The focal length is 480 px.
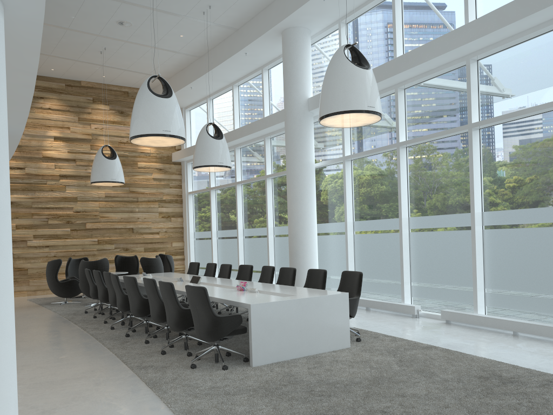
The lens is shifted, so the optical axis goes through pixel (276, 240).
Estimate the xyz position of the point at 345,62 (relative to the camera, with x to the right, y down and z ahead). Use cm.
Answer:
(91, -236, 635)

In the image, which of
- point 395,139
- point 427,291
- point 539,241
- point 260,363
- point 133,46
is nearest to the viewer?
point 260,363

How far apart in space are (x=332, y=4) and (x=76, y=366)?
8.14 metres

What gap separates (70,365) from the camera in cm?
594

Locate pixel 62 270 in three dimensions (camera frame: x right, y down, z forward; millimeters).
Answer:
(-6660, 942, 14896)

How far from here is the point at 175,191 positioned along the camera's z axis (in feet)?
55.1

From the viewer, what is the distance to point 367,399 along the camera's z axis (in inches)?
170

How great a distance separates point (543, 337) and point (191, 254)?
1217cm

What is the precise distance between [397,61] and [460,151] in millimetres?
1952

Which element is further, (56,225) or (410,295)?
(56,225)

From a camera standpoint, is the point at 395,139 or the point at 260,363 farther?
the point at 395,139

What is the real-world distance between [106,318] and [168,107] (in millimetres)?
4106

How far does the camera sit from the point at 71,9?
34.8 feet

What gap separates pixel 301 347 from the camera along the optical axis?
5.91 metres

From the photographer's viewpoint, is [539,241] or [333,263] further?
[333,263]

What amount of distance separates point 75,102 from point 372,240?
10778 mm

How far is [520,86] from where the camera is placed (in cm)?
698

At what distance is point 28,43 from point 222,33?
9071 mm

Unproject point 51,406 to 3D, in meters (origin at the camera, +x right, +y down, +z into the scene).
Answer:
(-2.10, 1.54, 4.46)

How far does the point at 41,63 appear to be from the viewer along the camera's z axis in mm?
13676

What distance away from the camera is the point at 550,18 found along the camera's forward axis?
636 cm

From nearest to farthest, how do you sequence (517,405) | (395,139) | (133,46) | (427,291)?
1. (517,405)
2. (427,291)
3. (395,139)
4. (133,46)

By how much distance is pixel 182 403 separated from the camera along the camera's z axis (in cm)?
438
